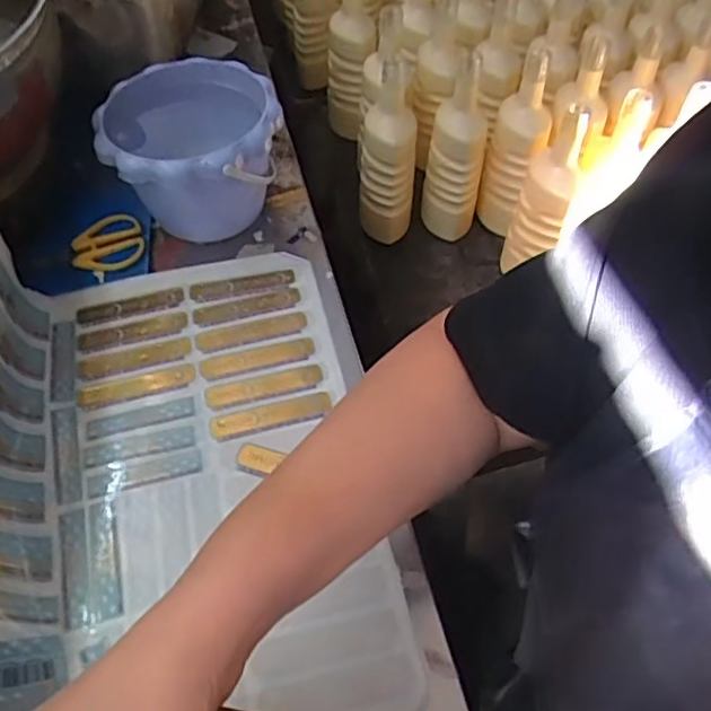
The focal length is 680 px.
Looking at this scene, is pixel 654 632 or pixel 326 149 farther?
pixel 326 149

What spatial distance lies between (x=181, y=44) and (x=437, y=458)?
671mm

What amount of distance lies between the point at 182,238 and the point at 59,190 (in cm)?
14.3

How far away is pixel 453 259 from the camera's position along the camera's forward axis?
961 mm

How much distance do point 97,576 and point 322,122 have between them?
87.4cm

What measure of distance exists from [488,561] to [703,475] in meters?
0.217

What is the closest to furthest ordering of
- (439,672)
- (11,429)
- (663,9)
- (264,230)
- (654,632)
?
(654,632)
(439,672)
(11,429)
(264,230)
(663,9)

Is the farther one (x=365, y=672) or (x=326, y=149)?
(x=326, y=149)

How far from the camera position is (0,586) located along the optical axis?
427 millimetres

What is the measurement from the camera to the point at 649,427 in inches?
11.04

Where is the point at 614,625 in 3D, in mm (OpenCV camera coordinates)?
(108, 113, 285)

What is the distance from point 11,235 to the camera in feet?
1.950

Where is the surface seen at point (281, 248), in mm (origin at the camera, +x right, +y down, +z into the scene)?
(-68, -98, 628)

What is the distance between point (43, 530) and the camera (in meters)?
0.476

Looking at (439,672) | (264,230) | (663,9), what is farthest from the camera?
(663,9)

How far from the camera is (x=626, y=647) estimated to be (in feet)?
0.920

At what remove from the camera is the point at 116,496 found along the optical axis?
1.614ft

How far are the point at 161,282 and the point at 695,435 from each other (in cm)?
46.9

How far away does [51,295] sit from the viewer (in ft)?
1.962

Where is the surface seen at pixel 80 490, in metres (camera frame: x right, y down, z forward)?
(-0.201, 0.099, 0.497)

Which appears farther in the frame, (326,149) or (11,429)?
(326,149)

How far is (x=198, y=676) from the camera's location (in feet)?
0.869

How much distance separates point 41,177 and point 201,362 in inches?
10.86
